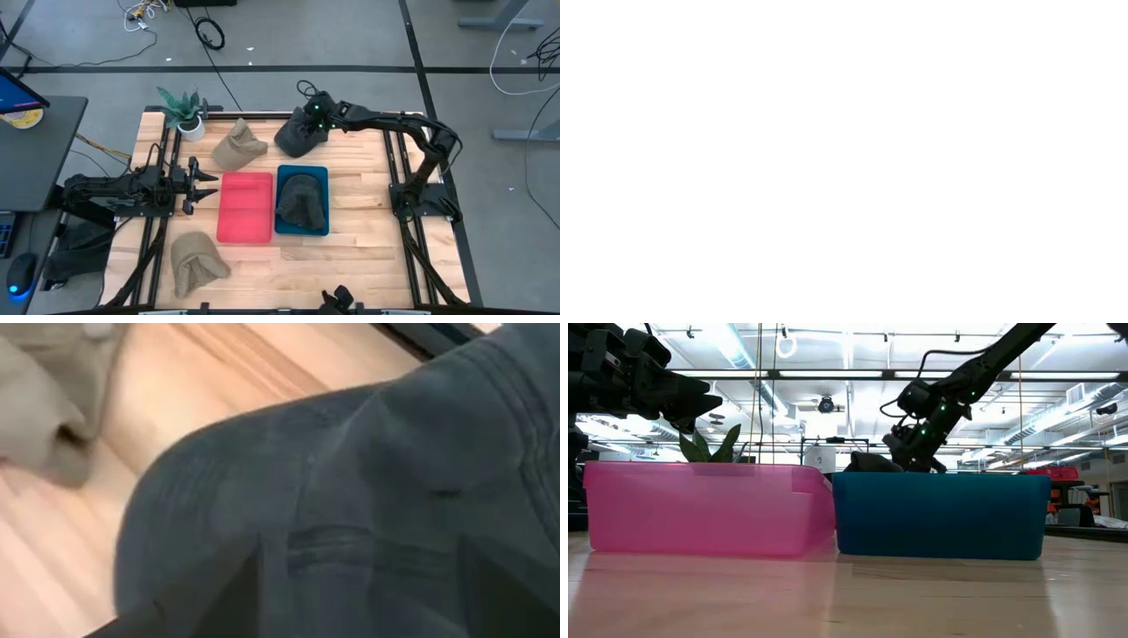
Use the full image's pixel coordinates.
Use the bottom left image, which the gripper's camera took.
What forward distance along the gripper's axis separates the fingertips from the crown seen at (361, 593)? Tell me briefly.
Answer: Approx. 49 millimeters.
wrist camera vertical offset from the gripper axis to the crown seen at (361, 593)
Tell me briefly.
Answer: About 44 millimeters down.
